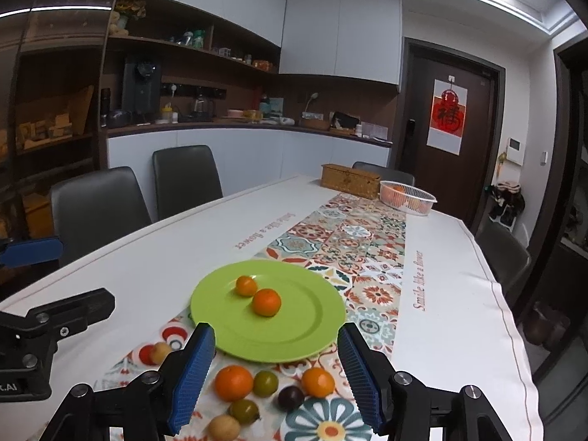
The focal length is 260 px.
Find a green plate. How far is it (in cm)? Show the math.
Location: (308, 321)
Edges: (191, 304), (344, 318)
Size in pixels = sqrt((344 - 191)**2 + (318 - 304)**2) = 154 px
Real size ~ 21.1 cm
Depth = focal length * real size / size in pixels = 260 * 21.1 / 154 = 35.6 cm
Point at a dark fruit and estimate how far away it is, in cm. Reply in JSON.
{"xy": [292, 397], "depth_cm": 22.7}
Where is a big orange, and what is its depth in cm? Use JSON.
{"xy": [234, 382], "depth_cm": 22.4}
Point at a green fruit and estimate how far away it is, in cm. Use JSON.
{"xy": [266, 382], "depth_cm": 24.0}
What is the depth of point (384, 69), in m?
1.410
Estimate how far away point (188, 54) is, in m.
1.171
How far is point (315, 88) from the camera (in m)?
1.952
